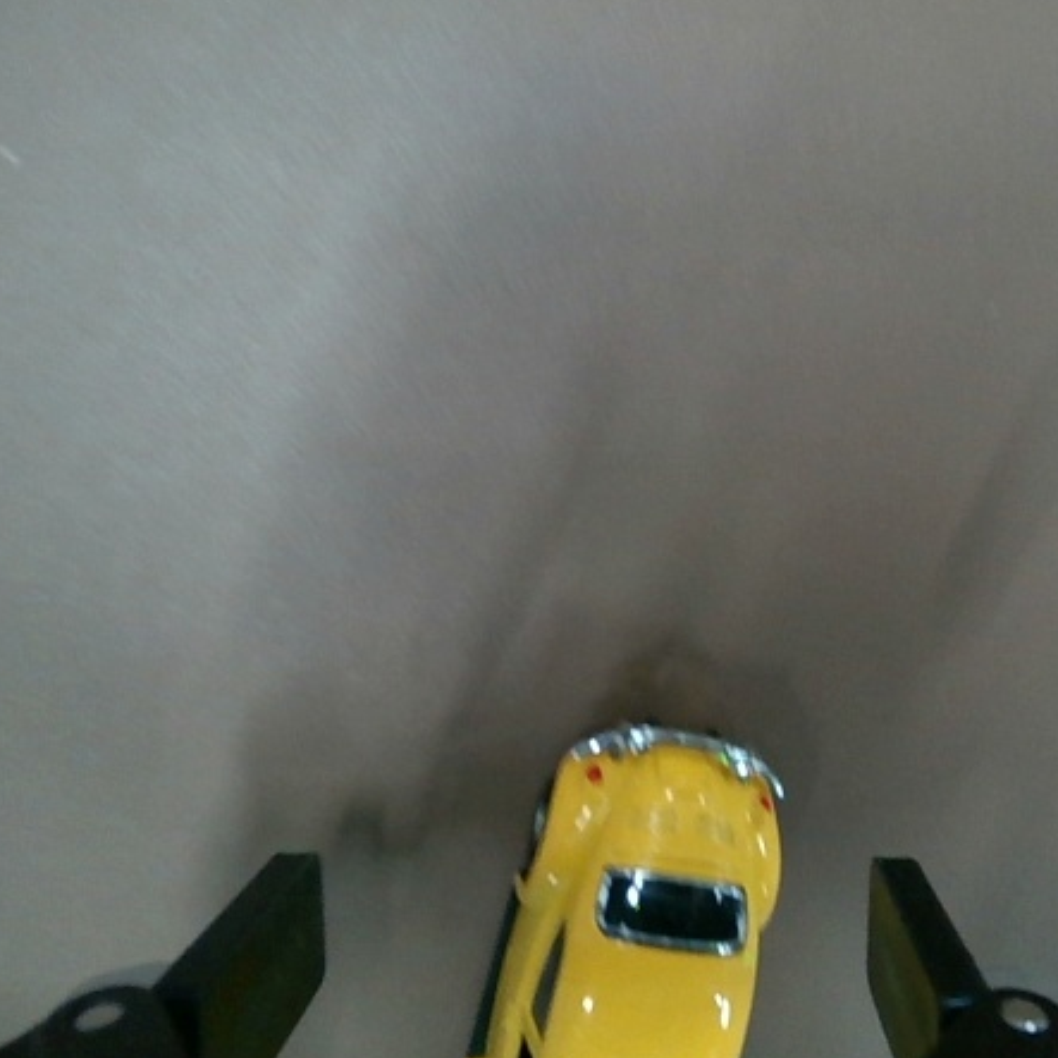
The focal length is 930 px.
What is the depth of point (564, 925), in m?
0.148
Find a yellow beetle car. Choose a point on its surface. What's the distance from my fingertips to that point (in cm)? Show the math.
Where the fingertips would meet: at (598, 878), depth ≈ 16.4 cm
Yellow beetle car: at (650, 925), depth ≈ 13.8 cm
Ahead = object depth - fingertip depth = 13.8 - 16.4 = -2.6 cm
Right of the fingertips ≈ 0.9 cm
Down from the fingertips ≈ -0.3 cm
Straight-line distance = sqrt(ahead^2 + right^2 + down^2) = sqrt((-2.6)^2 + 0.9^2 + (-0.3)^2) = 2.8 cm
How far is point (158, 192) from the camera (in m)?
0.135
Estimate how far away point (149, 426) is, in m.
0.141
